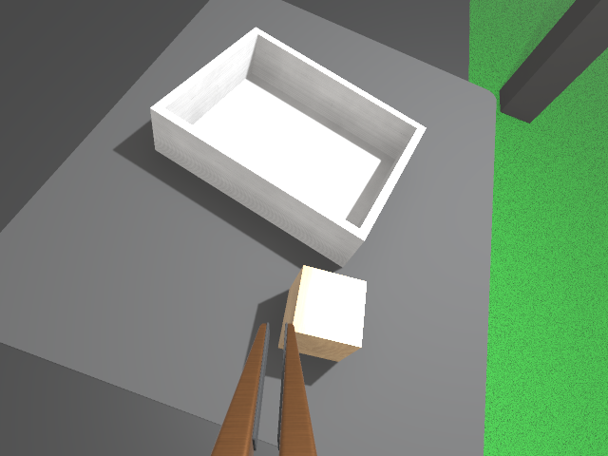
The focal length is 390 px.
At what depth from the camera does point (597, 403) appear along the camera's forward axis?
1326 mm

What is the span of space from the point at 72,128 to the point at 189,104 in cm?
10.7

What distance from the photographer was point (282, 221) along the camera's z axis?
1.120 ft

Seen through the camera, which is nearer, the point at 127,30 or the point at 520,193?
the point at 127,30

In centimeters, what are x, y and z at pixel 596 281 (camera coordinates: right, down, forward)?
(120.8, 22.2, 160.5)

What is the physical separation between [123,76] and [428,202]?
341 millimetres

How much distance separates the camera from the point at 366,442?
0.28 meters

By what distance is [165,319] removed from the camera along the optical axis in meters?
0.29

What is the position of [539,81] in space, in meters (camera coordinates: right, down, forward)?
(1.121, -0.700, 1.851)

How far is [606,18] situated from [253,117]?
188.5cm

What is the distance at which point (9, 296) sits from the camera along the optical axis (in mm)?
271

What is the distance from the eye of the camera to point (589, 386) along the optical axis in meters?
1.35

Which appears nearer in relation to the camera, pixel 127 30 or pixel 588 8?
pixel 127 30

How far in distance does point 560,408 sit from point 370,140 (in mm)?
1351

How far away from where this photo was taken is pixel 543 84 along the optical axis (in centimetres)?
185.7

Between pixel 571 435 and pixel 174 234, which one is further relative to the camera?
pixel 571 435

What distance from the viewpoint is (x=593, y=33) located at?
163.3 cm
